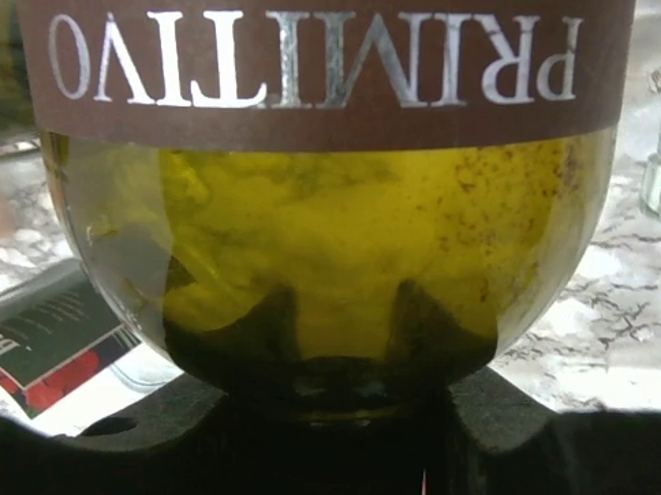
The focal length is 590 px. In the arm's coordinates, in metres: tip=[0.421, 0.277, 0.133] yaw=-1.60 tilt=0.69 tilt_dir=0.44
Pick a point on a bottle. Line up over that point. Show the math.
Bottle: pixel (329, 72)
Going straight down, the gripper lands at: (457, 213)
Offset right in the picture ≈ 0.027 m (measured in the arm's xy plane; from this camera angle, the point appears left of the landing spot)
Offset up in the picture ≈ 0.059 m
Picture right, in the arm's axes = (cos(yaw), sin(yaw)) = (cos(-1.60), sin(-1.60)) = (-0.029, -1.000)
Picture up, in the arm's axes = (-sin(yaw), cos(yaw)) = (1.000, -0.029)
Move = offset right × picture right + offset up × picture up = 0.027 × (-0.029, -1.000) + 0.059 × (1.000, -0.029) = (0.058, -0.029) m
New position = tip + move = (0.421, 0.277) + (0.058, -0.029) = (0.479, 0.248) m
Distance to move = √(0.058² + (-0.029)²) = 0.065 m
Lined up already (within 0.02 m)? 0.065 ≥ 0.02, so no
